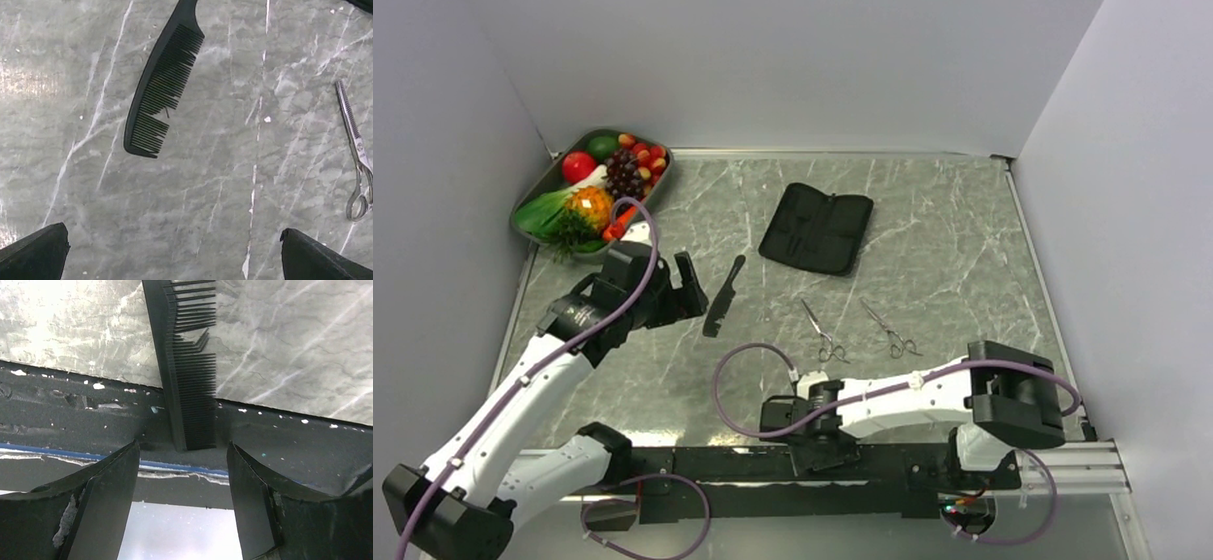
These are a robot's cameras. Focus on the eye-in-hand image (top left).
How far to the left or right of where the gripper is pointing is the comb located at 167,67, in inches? Left: 0.5 inches.
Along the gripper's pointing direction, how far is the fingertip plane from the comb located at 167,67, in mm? 194 millimeters.
